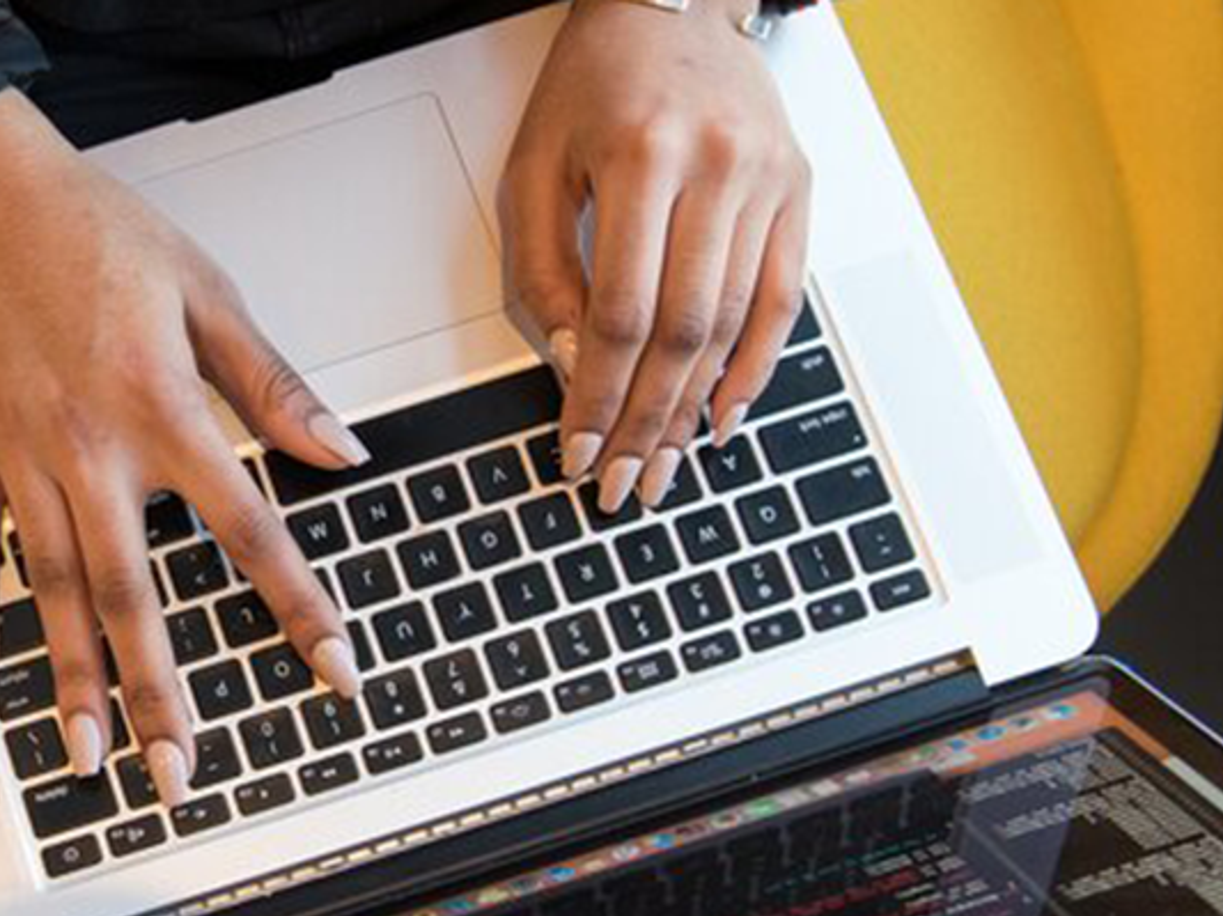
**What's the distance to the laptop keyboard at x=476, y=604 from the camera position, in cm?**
Roughly 90.2 centimeters from the viewpoint.

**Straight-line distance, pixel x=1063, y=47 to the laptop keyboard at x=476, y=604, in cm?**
28.6 centimeters or so.

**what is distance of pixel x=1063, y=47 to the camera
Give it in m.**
Pixel x=1063, y=47 sits about 1.009 meters away.

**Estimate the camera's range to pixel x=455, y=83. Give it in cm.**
96.0 centimeters.

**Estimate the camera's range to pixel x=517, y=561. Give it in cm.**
Its depth is about 90.4 centimeters.

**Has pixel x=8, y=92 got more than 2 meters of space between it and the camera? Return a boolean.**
False

